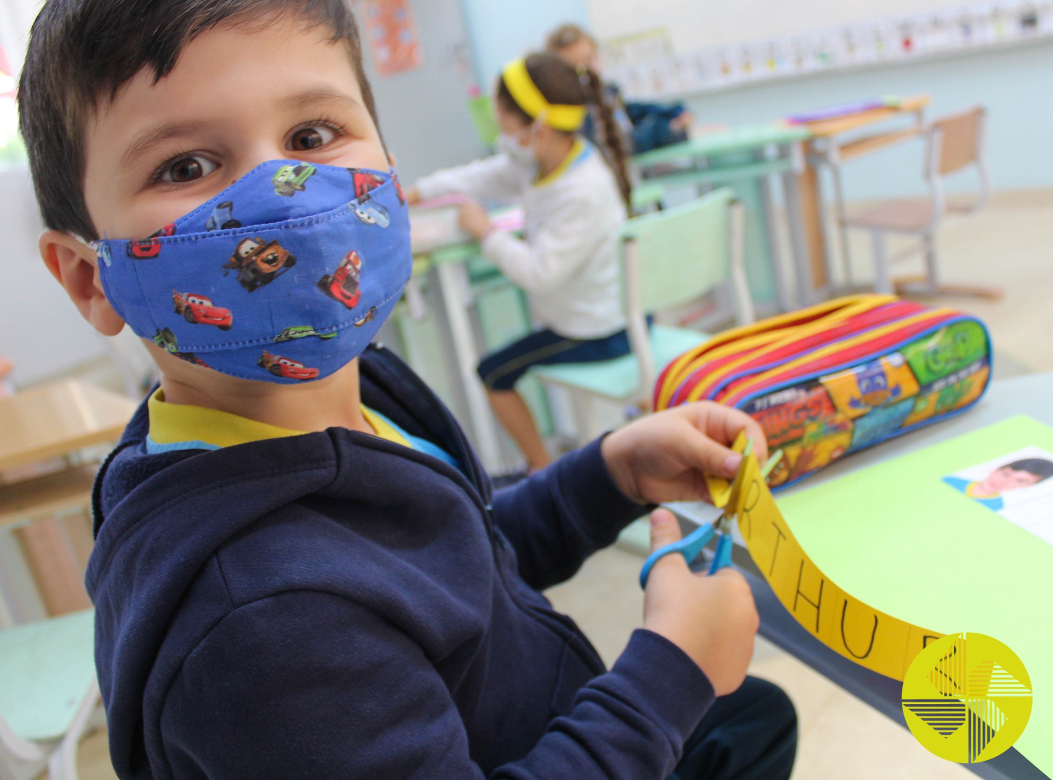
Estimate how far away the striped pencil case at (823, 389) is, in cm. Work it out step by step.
Edge pixels: (654, 406), (991, 349)
Real size ≈ 31.6 cm
Size in the image = √((991 − 654)² + (406 − 349)²) = 342 px
Focal length ≈ 840 px
Distance = focal length × real size / size in the image = 840 × 31.6 / 342 = 77.6 cm
